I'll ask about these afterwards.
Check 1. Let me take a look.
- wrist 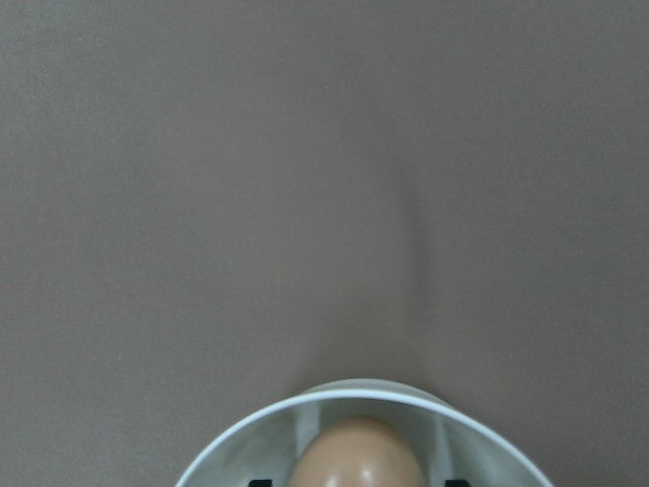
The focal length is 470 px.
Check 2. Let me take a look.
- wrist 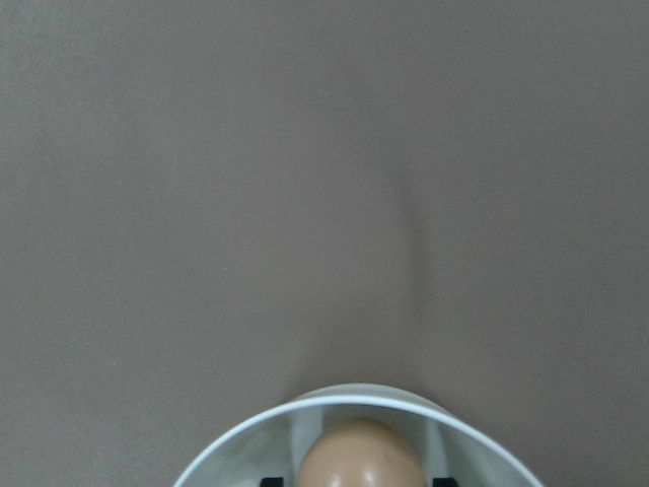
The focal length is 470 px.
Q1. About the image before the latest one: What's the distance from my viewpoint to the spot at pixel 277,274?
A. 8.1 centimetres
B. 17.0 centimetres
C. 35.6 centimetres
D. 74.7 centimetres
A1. B

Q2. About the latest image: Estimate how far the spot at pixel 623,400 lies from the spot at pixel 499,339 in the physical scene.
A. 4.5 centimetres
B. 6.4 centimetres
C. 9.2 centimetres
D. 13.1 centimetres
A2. A

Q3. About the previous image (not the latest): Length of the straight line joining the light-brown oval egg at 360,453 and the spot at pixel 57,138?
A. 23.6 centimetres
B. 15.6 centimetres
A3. B

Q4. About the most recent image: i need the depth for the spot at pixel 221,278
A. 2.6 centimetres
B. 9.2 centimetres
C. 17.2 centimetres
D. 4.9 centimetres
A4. C

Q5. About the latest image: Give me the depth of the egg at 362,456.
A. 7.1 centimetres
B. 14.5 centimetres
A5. B

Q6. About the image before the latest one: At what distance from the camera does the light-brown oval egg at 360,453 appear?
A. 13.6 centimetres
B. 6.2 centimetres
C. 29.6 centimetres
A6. A

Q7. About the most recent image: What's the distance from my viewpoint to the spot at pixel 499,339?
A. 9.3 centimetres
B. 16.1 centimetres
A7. B

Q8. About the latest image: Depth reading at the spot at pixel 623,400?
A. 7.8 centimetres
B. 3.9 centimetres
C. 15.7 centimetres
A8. C

